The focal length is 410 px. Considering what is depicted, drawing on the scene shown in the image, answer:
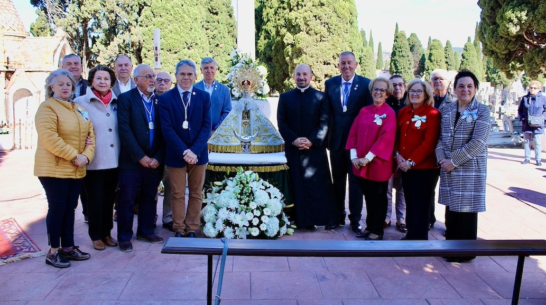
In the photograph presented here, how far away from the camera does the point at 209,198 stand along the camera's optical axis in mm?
4605

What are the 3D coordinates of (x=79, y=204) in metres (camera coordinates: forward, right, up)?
(6.36, -3.00, -0.81)

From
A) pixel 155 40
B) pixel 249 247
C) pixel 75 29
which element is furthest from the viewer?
pixel 75 29

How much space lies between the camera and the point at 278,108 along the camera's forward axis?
16.3 ft

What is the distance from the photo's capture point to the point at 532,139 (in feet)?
32.9

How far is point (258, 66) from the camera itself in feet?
18.2

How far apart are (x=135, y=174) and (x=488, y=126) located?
11.3 feet

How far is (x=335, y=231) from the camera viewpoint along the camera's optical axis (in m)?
4.96

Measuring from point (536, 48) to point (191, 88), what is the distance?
1348 centimetres

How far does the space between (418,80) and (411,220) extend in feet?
4.79

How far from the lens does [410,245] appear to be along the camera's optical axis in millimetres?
2648

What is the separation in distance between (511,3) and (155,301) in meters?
14.5

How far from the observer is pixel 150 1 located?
82.7 ft

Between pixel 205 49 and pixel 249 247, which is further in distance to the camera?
pixel 205 49

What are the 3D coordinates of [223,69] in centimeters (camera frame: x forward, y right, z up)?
(2762, -334, 556)

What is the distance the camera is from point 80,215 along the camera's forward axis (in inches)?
221

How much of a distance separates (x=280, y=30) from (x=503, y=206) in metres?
19.0

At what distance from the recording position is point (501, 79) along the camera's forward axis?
145 feet

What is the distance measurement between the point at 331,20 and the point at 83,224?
19.1 metres

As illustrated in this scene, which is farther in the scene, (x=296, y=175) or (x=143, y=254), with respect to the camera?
(x=296, y=175)

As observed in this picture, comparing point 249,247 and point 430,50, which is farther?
point 430,50

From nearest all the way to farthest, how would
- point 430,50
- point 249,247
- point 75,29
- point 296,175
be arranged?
point 249,247 < point 296,175 < point 75,29 < point 430,50

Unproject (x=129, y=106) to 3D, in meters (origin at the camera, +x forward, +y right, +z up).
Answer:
(4.20, -1.47, 0.47)
